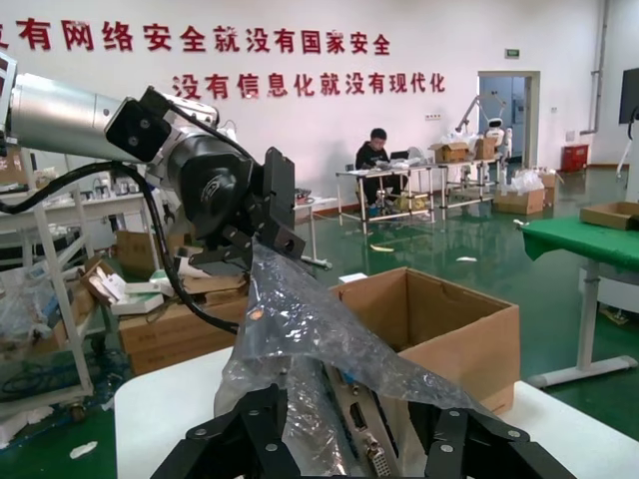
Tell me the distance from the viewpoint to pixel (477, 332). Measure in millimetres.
around 501 millimetres

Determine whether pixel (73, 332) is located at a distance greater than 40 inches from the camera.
yep

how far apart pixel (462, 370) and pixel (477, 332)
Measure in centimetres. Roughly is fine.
around 5 centimetres

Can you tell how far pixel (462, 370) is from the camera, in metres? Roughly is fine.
around 0.50 metres

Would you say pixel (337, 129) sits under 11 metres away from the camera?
yep

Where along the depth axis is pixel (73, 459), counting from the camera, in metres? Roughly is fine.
around 1.47 metres

